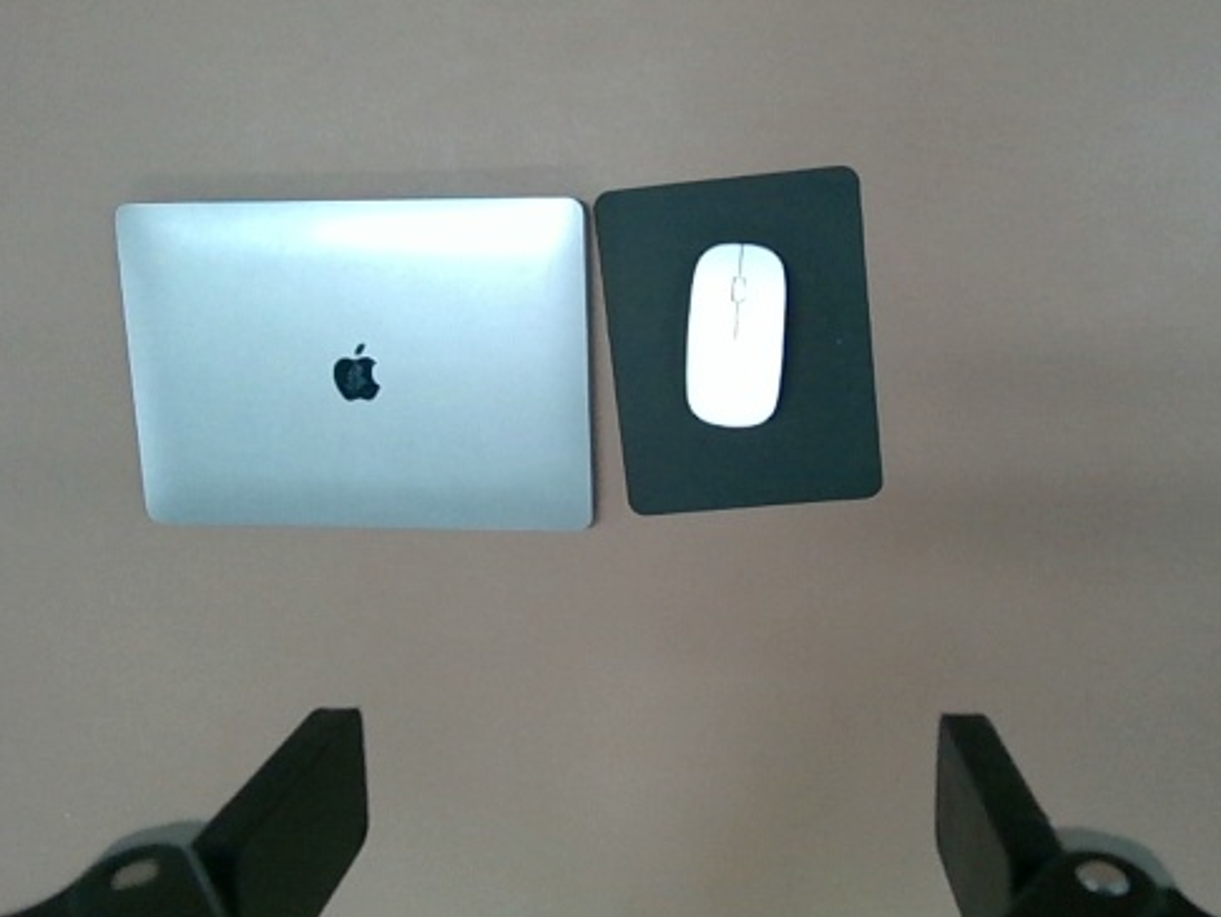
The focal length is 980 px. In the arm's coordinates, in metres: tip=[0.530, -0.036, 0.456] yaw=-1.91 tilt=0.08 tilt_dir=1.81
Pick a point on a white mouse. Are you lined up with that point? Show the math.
White mouse: pixel (739, 282)
Spot straight below the gripper: (740, 403)
Gap right in the image: about 0.001 m
Gap up in the image: about 0.075 m
Image right, in the arm's axes = (cos(yaw), sin(yaw)) = (cos(-1.91), sin(-1.91)) = (-0.333, -0.943)
Image up, in the arm's axes = (-sin(yaw), cos(yaw)) = (0.943, -0.333)
Move = gap right * image right + gap up * image up = 0.001 * (-0.333, -0.943) + 0.075 * (0.943, -0.333) = (0.070, -0.026) m
Goal = tip + move = (0.530, -0.036) + (0.070, -0.026) = (0.600, -0.062) m
Distance to move = sqrt(0.070^2 + (-0.026)^2) = 0.075 m
Lined up (within 0.02 m)? 0.075 >= 0.02, so no
